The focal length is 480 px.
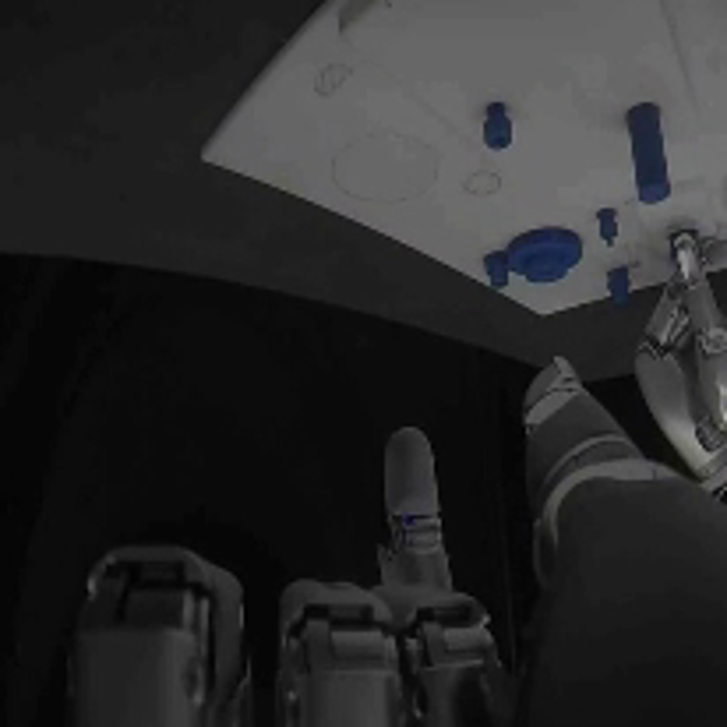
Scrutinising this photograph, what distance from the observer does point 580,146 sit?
0.239 m

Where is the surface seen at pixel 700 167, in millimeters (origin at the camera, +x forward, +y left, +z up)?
(252, -202, 116)

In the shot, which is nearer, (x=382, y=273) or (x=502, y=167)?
(x=502, y=167)

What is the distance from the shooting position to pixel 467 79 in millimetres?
205

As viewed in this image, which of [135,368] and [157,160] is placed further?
[135,368]

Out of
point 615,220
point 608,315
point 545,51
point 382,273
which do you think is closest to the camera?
point 545,51

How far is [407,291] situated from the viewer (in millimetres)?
470

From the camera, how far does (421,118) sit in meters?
0.251

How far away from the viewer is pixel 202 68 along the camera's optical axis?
22.3 centimetres

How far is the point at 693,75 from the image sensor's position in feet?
0.630

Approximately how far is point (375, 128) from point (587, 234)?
0.190 m

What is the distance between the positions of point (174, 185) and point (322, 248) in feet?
0.409

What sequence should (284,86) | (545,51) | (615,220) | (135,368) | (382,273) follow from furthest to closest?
(135,368) → (382,273) → (615,220) → (284,86) → (545,51)

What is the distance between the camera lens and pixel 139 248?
1.168 ft

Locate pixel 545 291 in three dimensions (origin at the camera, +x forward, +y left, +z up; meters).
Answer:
(0.453, -0.175, 0.063)

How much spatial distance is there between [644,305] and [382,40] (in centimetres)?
42.8

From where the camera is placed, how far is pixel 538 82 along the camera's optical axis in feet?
0.666

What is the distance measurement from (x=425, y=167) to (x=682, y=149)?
0.511ft

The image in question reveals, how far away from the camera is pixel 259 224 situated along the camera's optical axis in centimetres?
34.8

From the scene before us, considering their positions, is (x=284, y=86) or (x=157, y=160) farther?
(x=157, y=160)

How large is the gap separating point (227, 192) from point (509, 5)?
20.0 cm

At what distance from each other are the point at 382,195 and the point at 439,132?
0.213ft

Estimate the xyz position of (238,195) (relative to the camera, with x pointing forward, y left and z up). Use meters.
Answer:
(0.317, 0.084, 0.089)
